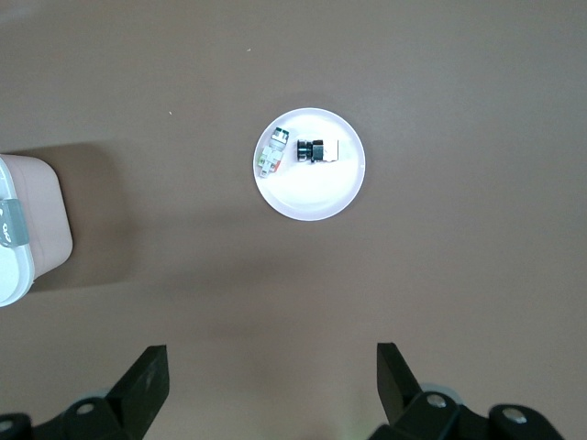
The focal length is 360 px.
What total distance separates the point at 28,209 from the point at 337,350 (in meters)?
0.556

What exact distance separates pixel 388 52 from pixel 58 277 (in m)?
0.708

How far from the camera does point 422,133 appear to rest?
1.924 ft

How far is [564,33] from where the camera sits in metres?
0.552

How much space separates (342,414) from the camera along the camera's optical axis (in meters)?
0.681

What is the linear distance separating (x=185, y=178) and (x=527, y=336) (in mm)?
676

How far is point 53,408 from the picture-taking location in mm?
706

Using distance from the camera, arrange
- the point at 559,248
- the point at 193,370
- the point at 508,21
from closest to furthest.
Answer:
the point at 508,21, the point at 559,248, the point at 193,370

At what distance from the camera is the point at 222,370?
2.218 ft

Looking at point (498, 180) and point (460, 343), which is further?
point (460, 343)

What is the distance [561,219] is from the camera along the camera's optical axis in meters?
0.600

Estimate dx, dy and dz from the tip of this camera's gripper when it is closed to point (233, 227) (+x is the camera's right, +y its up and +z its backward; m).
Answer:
(-0.099, 0.049, -0.464)

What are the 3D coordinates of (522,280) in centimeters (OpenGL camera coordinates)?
(40.0, -10.3, -62.1)

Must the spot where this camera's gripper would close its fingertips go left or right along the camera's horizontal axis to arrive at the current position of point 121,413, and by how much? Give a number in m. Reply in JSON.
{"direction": "left", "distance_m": 0.045}

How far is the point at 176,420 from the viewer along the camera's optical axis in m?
0.699

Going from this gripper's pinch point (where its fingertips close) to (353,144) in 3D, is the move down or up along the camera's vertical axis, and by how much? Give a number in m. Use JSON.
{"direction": "up", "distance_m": 0.187}

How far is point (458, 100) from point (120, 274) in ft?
2.175

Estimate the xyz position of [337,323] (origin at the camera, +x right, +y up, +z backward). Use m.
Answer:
(0.076, -0.186, -0.649)

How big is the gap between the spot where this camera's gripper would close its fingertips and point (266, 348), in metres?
0.533

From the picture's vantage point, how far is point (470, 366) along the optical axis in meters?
0.653

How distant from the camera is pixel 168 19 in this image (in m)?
0.573

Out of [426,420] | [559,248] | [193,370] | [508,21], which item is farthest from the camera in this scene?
[193,370]

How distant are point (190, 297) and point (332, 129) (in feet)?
1.290

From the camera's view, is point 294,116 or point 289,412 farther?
point 289,412

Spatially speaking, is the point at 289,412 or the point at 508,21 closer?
the point at 508,21

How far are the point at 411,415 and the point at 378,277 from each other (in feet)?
1.795

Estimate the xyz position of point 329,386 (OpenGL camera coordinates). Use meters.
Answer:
(0.065, -0.314, -0.672)
